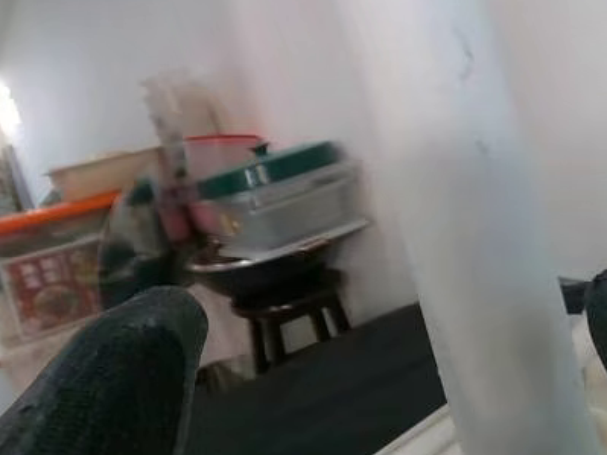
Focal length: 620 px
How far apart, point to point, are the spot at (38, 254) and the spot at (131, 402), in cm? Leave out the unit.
120.4

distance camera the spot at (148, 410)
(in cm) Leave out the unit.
7.9

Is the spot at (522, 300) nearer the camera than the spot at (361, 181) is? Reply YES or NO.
YES

